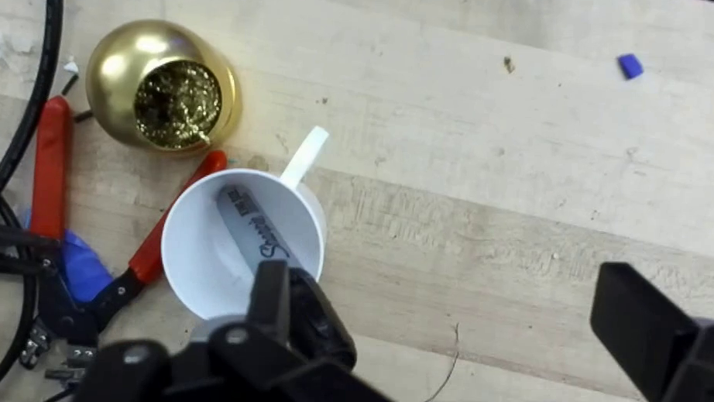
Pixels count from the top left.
The segment joining the surface at (263, 327) and the small blue scrap located at (629, 67) has a length of 0.280 metres.
The small blue scrap located at (629, 67) appears at a camera distance of 0.322 metres.
Taking depth into account, the bench located at (457, 115) and the gold pot located at (116, 91) are 0.180 metres apart.
From the viewpoint of this photo, the bench located at (457, 115) is 0.327 metres away.
